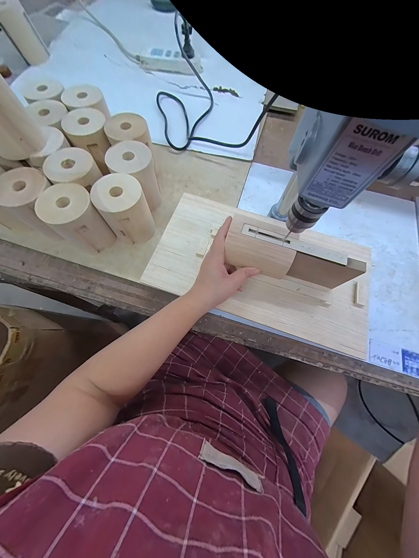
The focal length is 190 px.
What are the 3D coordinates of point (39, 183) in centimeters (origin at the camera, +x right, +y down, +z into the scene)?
(-27.1, -15.2, 30.1)

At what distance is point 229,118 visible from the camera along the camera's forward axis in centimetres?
51.2

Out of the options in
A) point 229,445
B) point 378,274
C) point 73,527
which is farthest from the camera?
point 378,274

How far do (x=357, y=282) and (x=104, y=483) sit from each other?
0.422m

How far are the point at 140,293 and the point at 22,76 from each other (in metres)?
0.728

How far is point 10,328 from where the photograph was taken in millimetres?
344

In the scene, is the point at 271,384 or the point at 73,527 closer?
the point at 73,527

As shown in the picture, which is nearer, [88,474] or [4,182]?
[88,474]

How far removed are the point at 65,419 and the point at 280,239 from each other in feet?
1.076

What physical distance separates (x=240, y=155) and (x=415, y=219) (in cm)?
43.0

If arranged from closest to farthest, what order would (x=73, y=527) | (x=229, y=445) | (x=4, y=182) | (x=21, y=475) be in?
(x=73, y=527), (x=21, y=475), (x=229, y=445), (x=4, y=182)

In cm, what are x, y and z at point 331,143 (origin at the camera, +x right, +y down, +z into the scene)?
(8.4, -9.4, 13.1)

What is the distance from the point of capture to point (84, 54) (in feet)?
1.809

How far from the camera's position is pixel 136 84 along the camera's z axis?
1.705 ft

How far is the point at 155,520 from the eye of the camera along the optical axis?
5.18 inches

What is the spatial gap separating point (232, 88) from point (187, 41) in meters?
0.166

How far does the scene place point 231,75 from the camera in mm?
546

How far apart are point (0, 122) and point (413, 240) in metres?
0.775

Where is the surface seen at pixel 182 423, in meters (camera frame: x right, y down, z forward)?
(-0.034, 0.180, 0.236)

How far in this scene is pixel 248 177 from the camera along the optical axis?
46.3 cm

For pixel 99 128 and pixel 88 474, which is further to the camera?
pixel 99 128

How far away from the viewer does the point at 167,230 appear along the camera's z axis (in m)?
0.367

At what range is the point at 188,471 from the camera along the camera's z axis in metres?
0.170
